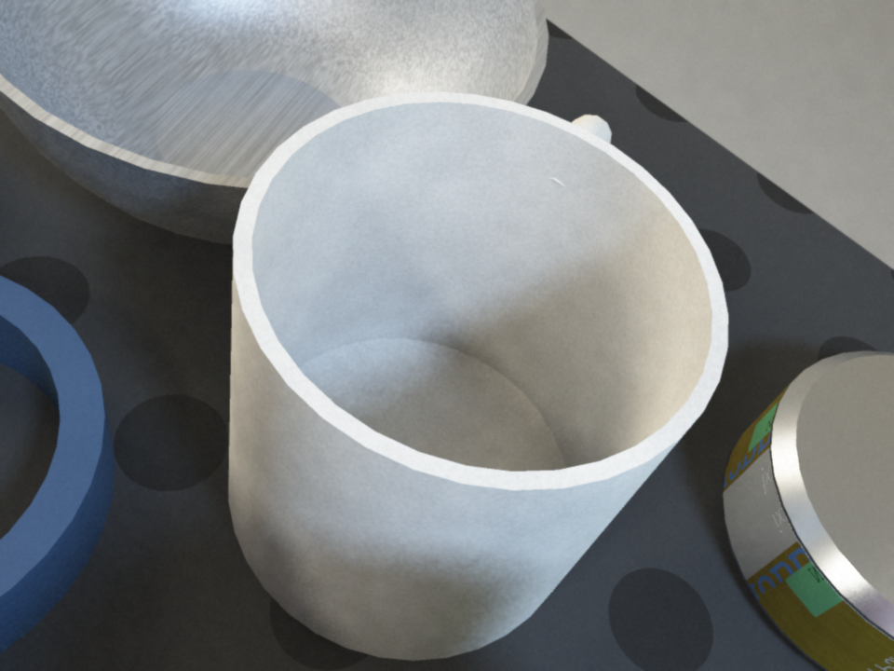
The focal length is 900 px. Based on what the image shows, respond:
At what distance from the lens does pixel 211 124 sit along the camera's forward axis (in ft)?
0.917

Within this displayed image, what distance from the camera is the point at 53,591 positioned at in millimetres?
188

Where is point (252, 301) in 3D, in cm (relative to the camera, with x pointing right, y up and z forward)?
(-3.1, 0.5, 14.2)

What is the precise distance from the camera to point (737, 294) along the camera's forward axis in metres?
0.289

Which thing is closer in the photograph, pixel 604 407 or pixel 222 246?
pixel 604 407

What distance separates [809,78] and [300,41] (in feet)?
5.185

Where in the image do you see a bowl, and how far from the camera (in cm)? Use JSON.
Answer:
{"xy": [234, 84], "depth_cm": 29.2}

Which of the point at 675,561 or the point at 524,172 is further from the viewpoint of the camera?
the point at 675,561

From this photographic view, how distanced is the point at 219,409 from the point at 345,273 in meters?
0.049

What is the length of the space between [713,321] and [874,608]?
0.084 m

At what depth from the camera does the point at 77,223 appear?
25.2 centimetres

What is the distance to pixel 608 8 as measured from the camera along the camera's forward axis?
1.660 m

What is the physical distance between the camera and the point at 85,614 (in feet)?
0.633

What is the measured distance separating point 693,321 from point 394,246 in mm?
76

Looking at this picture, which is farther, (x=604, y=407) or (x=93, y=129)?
(x=93, y=129)

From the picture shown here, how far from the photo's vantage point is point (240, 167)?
0.272 m

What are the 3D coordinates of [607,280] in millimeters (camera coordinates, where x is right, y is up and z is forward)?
(35, 12, 199)

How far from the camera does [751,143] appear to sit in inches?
59.49
